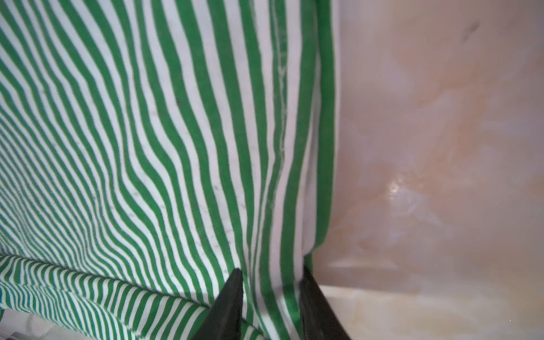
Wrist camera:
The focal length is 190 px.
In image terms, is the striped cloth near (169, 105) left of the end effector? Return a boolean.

true

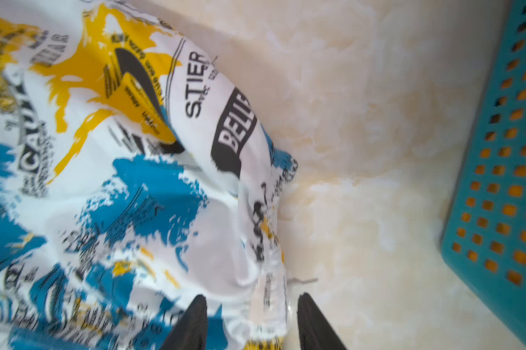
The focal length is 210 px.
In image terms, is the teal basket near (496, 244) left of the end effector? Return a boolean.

false

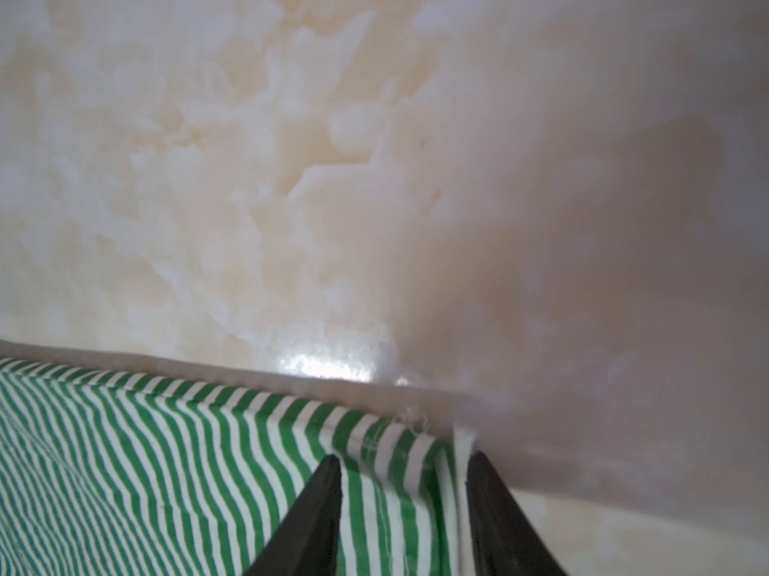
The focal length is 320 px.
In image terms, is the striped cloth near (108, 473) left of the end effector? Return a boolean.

true

